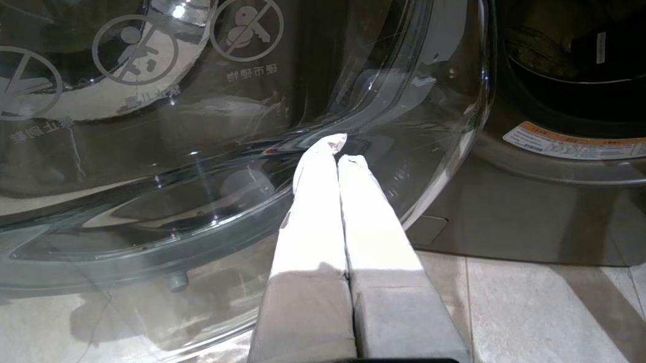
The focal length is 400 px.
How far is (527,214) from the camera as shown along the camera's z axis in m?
0.66

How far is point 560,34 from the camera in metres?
0.59

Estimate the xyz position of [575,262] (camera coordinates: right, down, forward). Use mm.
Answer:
(491, 159, 802)

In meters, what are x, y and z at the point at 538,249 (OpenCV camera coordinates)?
(0.398, 0.127, 0.761)

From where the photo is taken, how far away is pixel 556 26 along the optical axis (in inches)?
23.26

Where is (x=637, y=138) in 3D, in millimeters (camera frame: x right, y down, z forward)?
(416, -57, 551)

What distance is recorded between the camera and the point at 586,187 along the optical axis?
0.59 m

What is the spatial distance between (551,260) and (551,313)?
10.0 centimetres

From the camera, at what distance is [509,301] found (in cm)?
77.2

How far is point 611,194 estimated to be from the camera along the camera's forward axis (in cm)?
60.6

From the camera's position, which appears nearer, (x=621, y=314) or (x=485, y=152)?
(x=485, y=152)

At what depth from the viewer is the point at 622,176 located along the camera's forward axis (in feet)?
1.89

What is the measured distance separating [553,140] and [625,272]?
0.46 meters

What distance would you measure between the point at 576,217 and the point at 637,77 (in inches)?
8.74

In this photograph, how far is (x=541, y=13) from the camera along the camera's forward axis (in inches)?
23.27

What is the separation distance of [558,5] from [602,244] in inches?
16.86

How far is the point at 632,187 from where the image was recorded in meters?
0.59

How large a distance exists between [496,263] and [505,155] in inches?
13.19

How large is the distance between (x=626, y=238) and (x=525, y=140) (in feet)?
1.10
